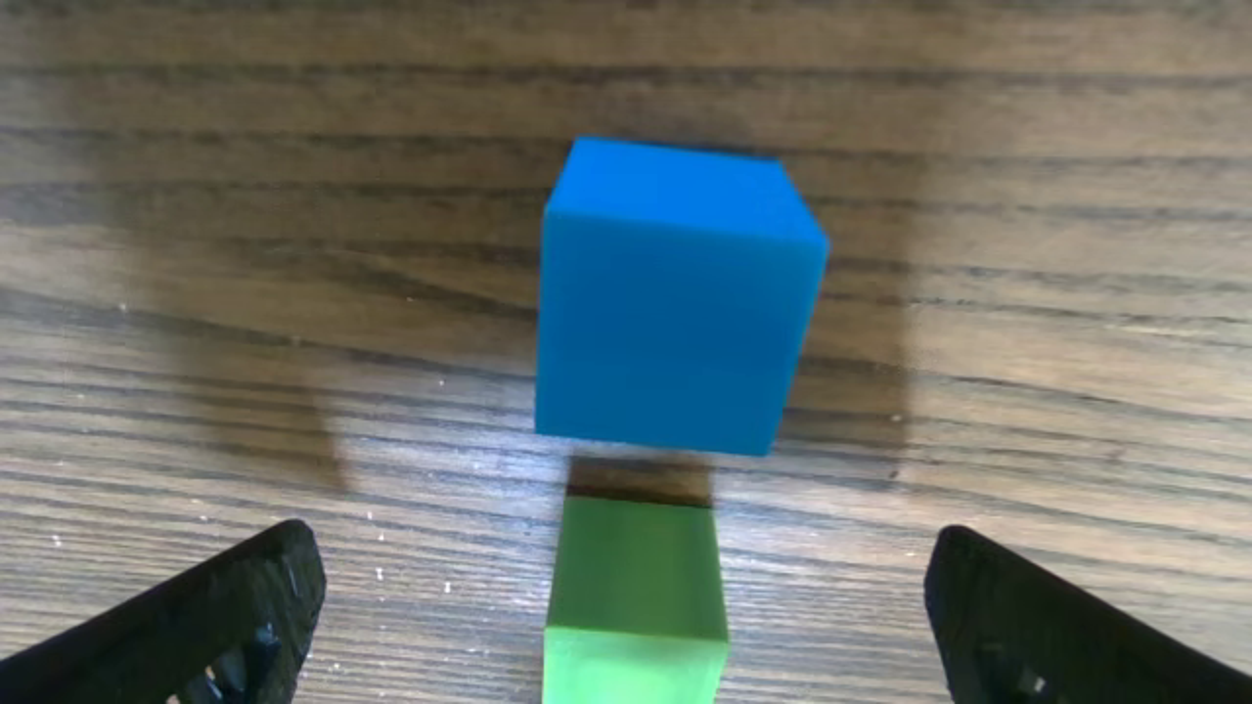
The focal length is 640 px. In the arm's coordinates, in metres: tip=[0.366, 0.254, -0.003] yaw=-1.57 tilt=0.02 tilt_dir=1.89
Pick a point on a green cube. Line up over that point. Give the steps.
Green cube: pixel (636, 599)
Going straight down, the gripper lands at: (624, 555)
Gap right in the image ≈ 0.002 m
Gap up in the image ≈ -0.002 m
Image right, in the arm's axes = (cos(yaw), sin(yaw)) = (cos(-1.57), sin(-1.57)) = (0.001, -1.000)
Image up, in the arm's axes = (-sin(yaw), cos(yaw)) = (1.000, 0.001)
Move = gap right × image right + gap up × image up = 0.002 × (0.001, -1.000) + (-0.002) × (1.000, 0.001) = (-0.002, -0.002) m
Goal = tip + move = (0.366, 0.254) + (-0.002, -0.002) = (0.364, 0.252) m
Length of the move = √((-0.002)² + (-0.002)²) = 0.003 m
Already lined up (within 0.02 m)? 0.003 < 0.02, so yes
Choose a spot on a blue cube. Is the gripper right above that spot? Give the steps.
Blue cube: pixel (673, 294)
Going straight down, the gripper lands at: (624, 555)
Gap right in the image ≈ 0.005 m
Gap up in the image ≈ 0.049 m
Image right, in the arm's axes = (cos(yaw), sin(yaw)) = (cos(-1.57), sin(-1.57)) = (0.001, -1.000)
Image up, in the arm's axes = (-sin(yaw), cos(yaw)) = (1.000, 0.001)
Move = gap right × image right + gap up × image up = 0.005 × (0.001, -1.000) + 0.049 × (1.000, 0.001) = (0.049, -0.005) m
Goal = tip + move = (0.366, 0.254) + (0.049, -0.005) = (0.415, 0.249) m
Length of the move = √(0.049² + (-0.005)²) = 0.049 m
Lined up (within 0.02 m)? 0.049 ≥ 0.02, so no
